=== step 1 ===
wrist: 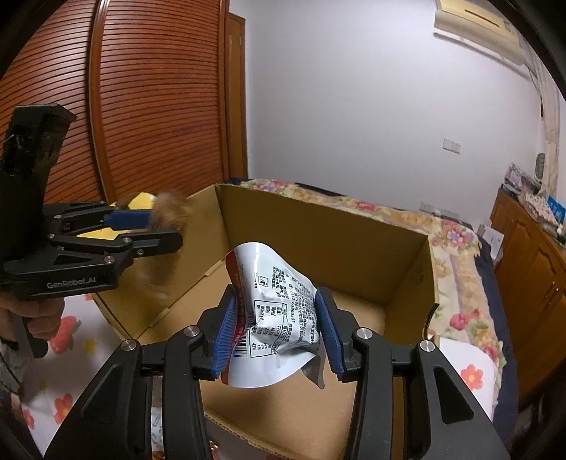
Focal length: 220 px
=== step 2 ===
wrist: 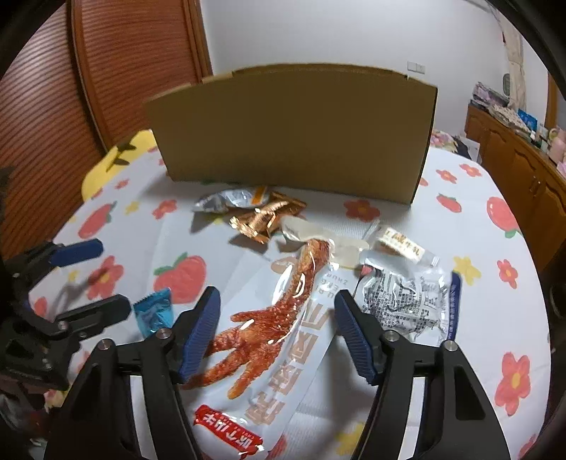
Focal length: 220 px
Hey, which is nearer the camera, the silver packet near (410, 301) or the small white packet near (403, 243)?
the silver packet
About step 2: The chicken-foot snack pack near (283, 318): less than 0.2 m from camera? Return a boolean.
true
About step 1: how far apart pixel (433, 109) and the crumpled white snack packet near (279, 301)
1.93 m
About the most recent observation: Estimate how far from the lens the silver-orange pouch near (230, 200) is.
0.19 m
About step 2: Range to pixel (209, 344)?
0.10 m
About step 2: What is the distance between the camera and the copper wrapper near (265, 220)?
0.17 m
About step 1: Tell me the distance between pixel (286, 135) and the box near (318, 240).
1.91 m
